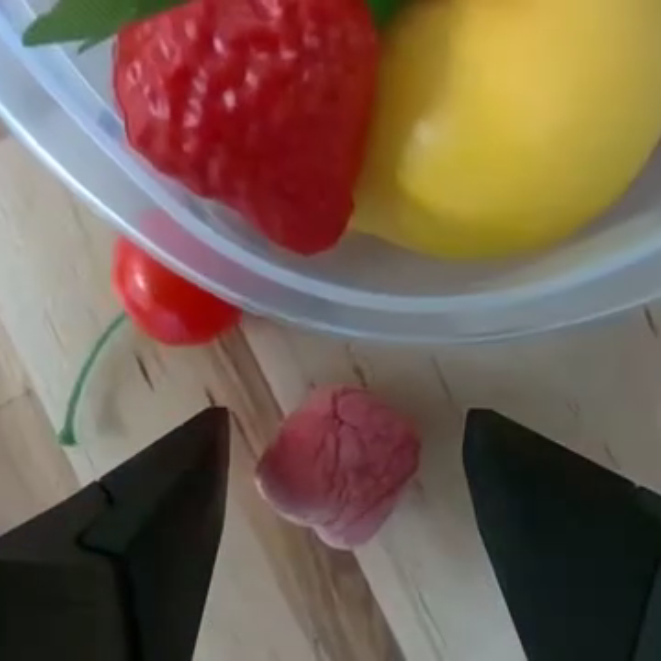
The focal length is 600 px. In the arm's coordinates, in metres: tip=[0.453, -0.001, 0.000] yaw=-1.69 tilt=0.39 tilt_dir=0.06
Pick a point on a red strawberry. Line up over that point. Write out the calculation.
Red strawberry: at (241, 72)
Spot straight below the gripper: (360, 439)
Offset right in the picture ≈ -0.012 m
Offset up in the picture ≈ 0.045 m
Picture right, in the arm's axes = (cos(yaw), sin(yaw)) = (cos(-1.69), sin(-1.69)) = (-0.119, -0.993)
Picture up, in the arm's axes = (-sin(yaw), cos(yaw)) = (0.993, -0.119)
Move = offset right · picture right + offset up · picture up = -0.012 · (-0.119, -0.993) + 0.045 · (0.993, -0.119) = (0.046, 0.007) m
New position = tip + move = (0.453, -0.001) + (0.046, 0.007) = (0.499, 0.006) m
Distance to move = √(0.046² + 0.007²) = 0.047 m
Lined up to begin with (within 0.02 m)? 0.047 ≥ 0.02, so no
